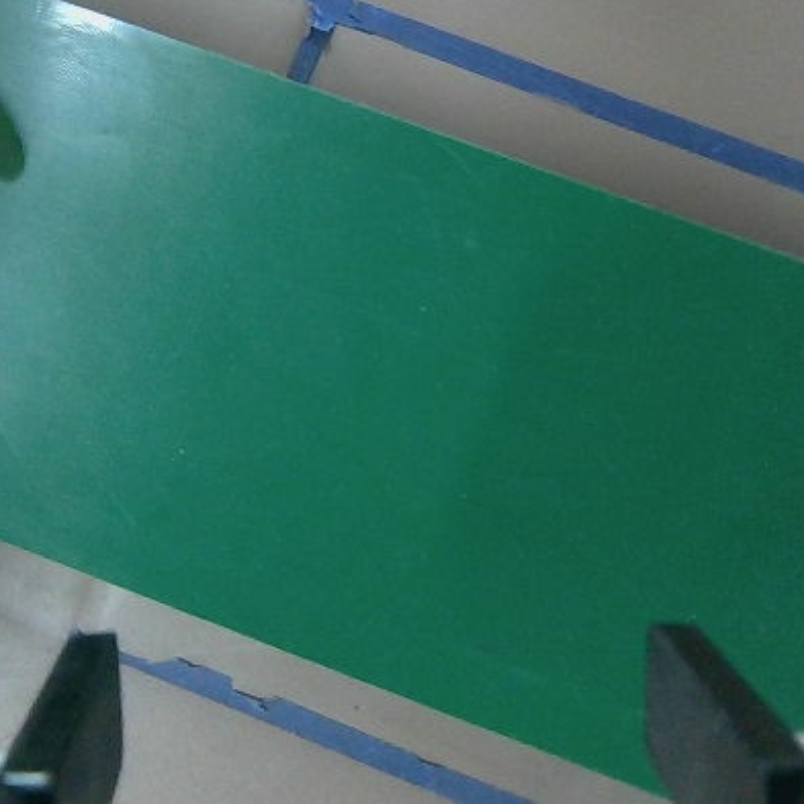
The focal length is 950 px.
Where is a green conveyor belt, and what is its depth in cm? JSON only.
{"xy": [418, 410], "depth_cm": 26.0}
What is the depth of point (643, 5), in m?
0.326
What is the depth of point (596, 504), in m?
0.256
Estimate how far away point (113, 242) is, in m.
0.266
